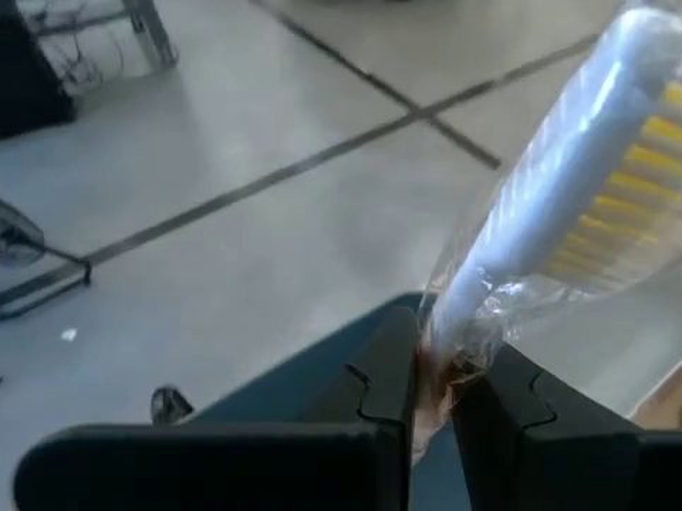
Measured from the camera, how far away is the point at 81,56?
2.564 metres

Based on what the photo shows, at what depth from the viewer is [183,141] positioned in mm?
2165

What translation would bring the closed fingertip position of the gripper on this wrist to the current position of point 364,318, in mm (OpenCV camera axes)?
(-7, 18, 171)

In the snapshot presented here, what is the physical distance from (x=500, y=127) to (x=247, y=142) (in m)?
1.154

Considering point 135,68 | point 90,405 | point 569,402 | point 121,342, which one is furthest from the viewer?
point 135,68

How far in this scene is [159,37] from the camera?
8.804ft

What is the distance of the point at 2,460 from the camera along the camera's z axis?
123.1cm

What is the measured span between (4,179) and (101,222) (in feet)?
1.942

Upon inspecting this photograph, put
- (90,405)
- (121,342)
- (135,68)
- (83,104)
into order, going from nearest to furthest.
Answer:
1. (90,405)
2. (121,342)
3. (83,104)
4. (135,68)

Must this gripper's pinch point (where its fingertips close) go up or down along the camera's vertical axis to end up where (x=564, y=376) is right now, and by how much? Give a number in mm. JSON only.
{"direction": "down", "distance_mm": 70}

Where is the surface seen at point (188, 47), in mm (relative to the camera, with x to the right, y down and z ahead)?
(-908, -1250, 2862)

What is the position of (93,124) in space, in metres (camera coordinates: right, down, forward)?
(-1.182, -0.631, 2.330)

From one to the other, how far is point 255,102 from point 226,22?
1.089 m

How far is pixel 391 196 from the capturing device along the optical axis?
177.7 centimetres

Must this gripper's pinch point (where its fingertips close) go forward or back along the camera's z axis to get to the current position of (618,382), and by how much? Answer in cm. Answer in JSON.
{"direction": "forward", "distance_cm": 20.6}

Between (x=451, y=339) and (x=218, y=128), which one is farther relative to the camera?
(x=218, y=128)

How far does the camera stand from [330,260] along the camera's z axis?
62.36 inches

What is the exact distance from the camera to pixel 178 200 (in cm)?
187.8

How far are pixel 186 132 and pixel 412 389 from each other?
2.339 m

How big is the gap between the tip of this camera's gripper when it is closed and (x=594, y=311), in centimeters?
31.1

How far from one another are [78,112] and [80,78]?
25.5 centimetres

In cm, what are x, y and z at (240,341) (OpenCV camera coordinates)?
(-29.3, 25.5, 139.9)

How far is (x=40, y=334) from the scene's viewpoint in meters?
1.489

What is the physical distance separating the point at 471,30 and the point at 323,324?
227.6 cm

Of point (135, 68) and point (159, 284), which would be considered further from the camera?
point (135, 68)

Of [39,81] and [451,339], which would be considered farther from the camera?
[39,81]

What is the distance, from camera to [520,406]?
61 mm
